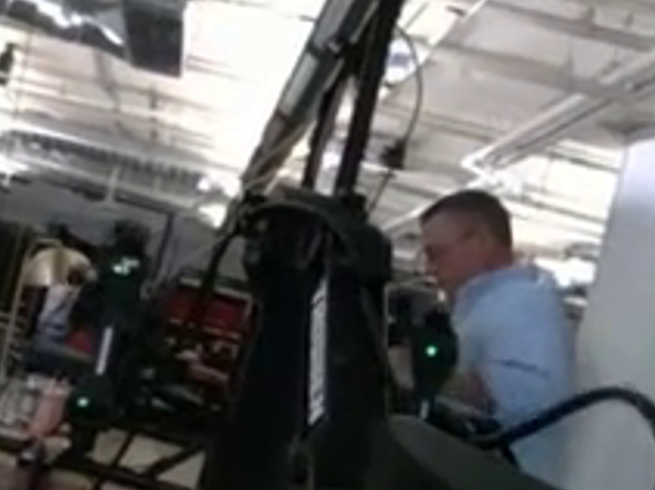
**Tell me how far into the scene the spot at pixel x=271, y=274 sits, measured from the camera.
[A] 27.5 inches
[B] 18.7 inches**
A

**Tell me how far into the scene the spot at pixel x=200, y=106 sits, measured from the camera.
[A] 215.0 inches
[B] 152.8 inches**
A

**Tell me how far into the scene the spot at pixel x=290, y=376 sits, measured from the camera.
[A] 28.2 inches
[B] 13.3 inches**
A

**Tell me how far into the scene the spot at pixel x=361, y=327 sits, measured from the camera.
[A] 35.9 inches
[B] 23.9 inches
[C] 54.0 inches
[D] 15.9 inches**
B

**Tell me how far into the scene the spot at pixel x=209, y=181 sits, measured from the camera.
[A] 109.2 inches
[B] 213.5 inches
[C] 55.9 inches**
B

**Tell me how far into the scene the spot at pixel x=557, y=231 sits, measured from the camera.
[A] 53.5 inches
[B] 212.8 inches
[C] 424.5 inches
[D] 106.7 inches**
B

